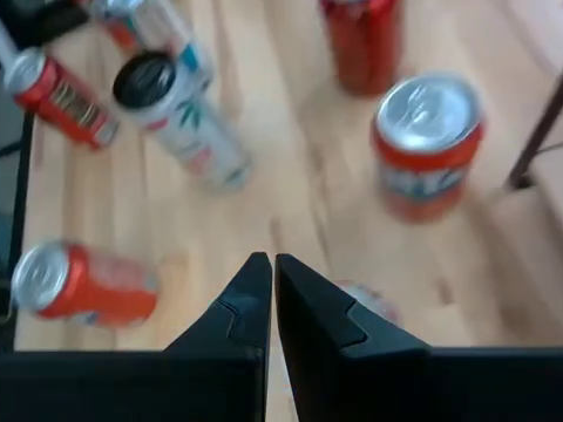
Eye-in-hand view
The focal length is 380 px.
The gripper-frame move from the fingertips to the silver canned beverage at (160, 99) is 6.9 cm to the left, 3.4 cm up and 17.9 cm forward.
The straight-line distance between the gripper tips and the red can at (428, 130) is 15.8 cm.
